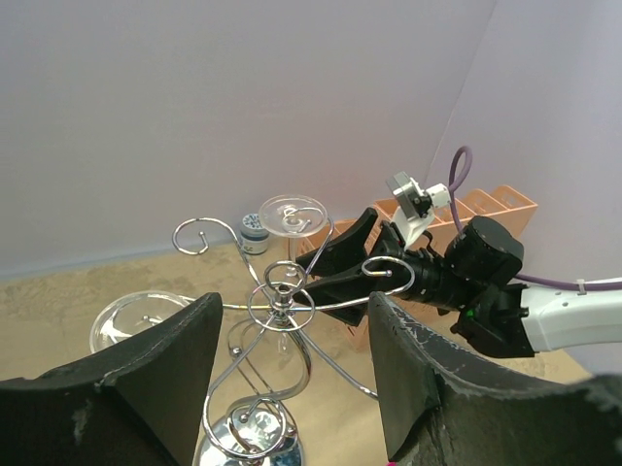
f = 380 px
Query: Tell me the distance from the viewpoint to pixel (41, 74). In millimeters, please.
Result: Close to 544 mm.
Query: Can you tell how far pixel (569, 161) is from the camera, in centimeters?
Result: I'd estimate 77.2 cm.
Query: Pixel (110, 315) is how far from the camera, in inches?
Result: About 10.2 in.
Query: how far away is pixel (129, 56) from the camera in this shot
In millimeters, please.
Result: I'd estimate 581 mm.
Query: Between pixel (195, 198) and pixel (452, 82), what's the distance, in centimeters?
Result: Somewhere around 67.6 cm.
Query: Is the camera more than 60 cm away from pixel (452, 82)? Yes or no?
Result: Yes.
